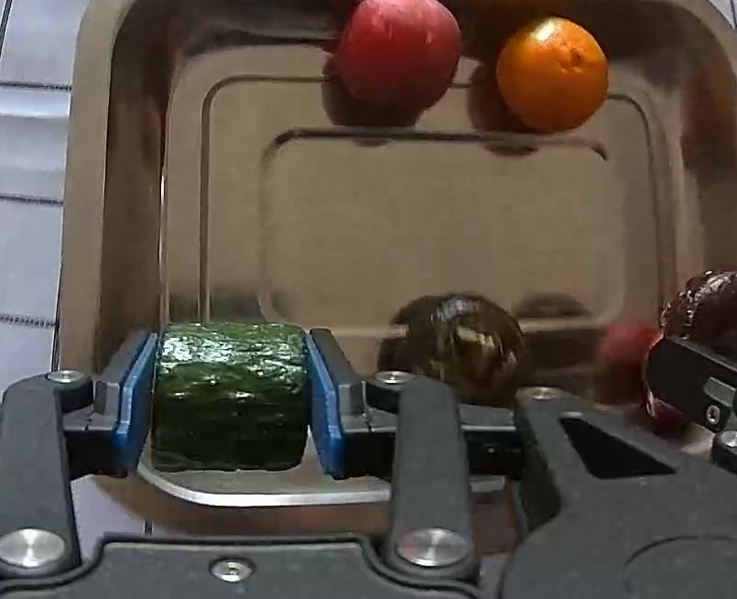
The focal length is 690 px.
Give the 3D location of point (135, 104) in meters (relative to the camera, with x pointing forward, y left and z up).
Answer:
(0.198, 0.073, 0.061)

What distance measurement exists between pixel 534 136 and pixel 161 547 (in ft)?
0.730

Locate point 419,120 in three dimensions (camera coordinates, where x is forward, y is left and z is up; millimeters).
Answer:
(240, -19, 64)

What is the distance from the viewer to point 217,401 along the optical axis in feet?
0.442

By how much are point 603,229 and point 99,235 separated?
185 millimetres

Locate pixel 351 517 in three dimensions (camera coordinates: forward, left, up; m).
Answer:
(0.198, 0.003, -0.066)

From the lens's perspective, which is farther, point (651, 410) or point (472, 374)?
point (651, 410)

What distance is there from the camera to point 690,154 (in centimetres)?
26.1

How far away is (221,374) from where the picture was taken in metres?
0.136

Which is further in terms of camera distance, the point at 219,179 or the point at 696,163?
the point at 696,163

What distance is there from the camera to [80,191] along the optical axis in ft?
0.596

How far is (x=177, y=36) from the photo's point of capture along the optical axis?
208 mm

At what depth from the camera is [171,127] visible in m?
0.217

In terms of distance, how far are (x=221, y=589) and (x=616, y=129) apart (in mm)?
249

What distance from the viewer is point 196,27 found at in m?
0.210

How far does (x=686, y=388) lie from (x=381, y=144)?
0.132 m

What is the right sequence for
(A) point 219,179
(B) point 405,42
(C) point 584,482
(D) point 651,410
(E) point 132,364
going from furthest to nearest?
(D) point 651,410 > (A) point 219,179 > (B) point 405,42 > (E) point 132,364 > (C) point 584,482

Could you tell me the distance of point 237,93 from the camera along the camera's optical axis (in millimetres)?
224

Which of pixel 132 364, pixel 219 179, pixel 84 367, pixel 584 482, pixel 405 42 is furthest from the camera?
pixel 219 179

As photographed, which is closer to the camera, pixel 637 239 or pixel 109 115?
pixel 109 115

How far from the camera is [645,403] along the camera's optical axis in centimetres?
24.8
